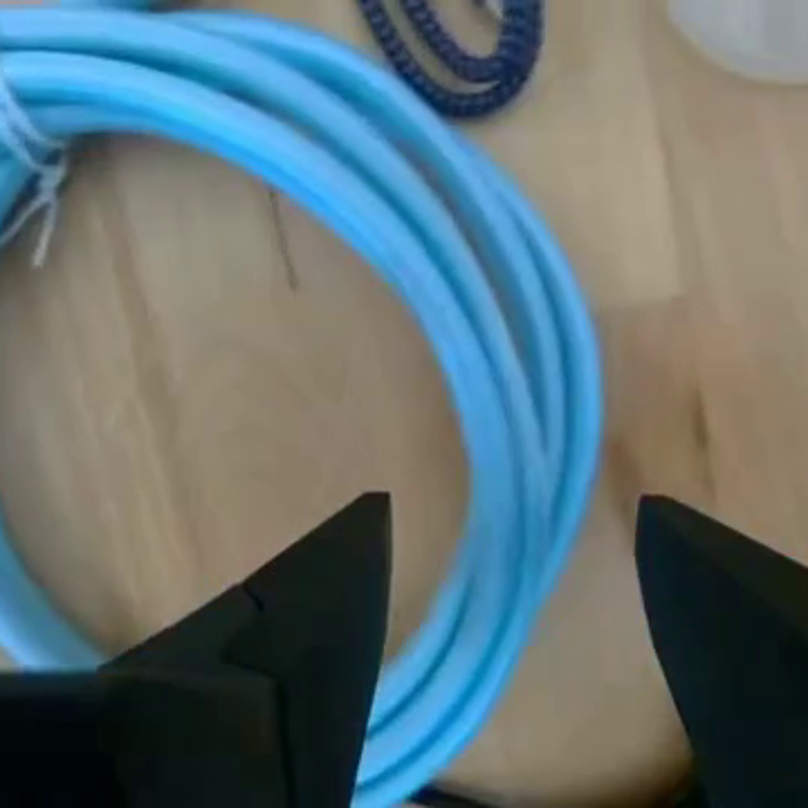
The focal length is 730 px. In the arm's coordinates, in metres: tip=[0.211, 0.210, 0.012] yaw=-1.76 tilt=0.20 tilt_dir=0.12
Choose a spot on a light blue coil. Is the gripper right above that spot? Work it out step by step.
Light blue coil: pixel (239, 86)
Spot straight below the gripper: (521, 511)
Offset right in the picture: about -0.043 m
Offset up in the picture: about 0.064 m
Picture right, in the arm's axes = (cos(yaw), sin(yaw)) = (cos(-1.76), sin(-1.76)) = (-0.188, -0.982)
Picture up, in the arm's axes = (-sin(yaw), cos(yaw)) = (0.982, -0.188)
Move = offset right * picture right + offset up * picture up = -0.043 * (-0.188, -0.982) + 0.064 * (0.982, -0.188) = (0.071, 0.030) m
New position = tip + move = (0.211, 0.210) + (0.071, 0.030) = (0.282, 0.240) m
Distance to move = sqrt(0.071^2 + 0.030^2) = 0.077 m
Lined up (within 0.02 m)? 0.077 >= 0.02, so no
